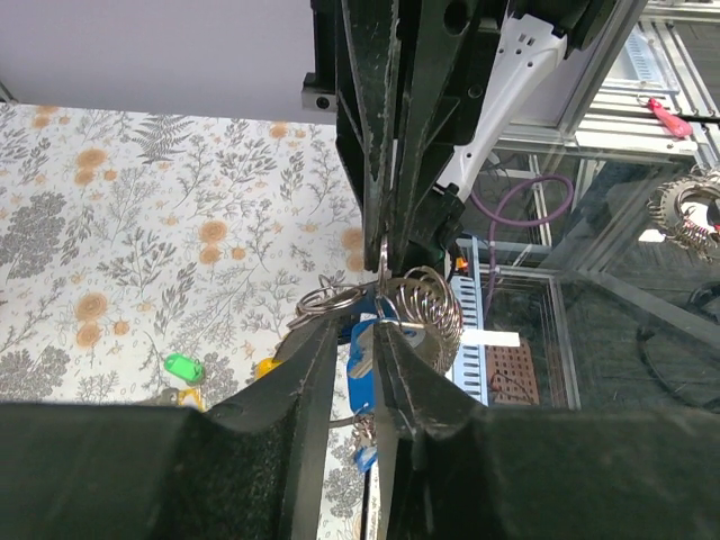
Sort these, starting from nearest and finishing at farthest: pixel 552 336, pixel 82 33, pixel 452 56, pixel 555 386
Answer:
pixel 452 56 → pixel 555 386 → pixel 552 336 → pixel 82 33

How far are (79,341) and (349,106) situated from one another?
517 millimetres

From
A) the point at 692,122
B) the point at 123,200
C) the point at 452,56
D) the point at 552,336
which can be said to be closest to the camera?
the point at 452,56

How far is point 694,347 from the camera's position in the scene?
54.8cm

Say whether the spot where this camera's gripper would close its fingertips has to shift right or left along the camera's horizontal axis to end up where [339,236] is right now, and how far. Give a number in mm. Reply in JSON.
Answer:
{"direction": "left", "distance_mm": 30}

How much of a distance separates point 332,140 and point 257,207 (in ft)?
0.601

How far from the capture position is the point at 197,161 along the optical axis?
0.696m

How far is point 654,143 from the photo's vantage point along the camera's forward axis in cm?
75.1

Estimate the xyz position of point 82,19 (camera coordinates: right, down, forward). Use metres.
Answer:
(-0.440, -0.402, 0.679)

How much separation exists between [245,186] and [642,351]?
0.594m

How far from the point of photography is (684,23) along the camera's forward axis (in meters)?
0.956

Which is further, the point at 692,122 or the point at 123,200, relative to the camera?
the point at 692,122

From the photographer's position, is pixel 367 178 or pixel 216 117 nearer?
pixel 367 178

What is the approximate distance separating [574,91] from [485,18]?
2.122 feet

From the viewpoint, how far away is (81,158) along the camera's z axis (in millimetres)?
695

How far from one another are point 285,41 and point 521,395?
62.4cm

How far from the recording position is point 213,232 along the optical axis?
2.043 feet

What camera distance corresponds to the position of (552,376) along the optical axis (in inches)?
20.64

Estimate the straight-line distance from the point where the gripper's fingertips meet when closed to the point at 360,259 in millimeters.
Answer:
457

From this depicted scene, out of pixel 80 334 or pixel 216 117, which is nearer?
pixel 80 334

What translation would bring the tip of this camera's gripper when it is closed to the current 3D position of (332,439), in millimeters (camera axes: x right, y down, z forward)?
(-29, 161, 330)

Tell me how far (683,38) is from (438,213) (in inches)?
34.39

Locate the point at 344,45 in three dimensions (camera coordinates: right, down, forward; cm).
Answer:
(-0.7, -8.5, 16.0)

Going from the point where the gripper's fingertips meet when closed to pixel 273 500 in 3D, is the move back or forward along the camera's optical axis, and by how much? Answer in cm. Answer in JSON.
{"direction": "back", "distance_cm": 9.0}

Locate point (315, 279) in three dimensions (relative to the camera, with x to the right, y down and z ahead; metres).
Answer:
(-0.063, 0.005, 0.585)

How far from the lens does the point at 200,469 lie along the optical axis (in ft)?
0.123

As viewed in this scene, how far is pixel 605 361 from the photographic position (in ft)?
1.763
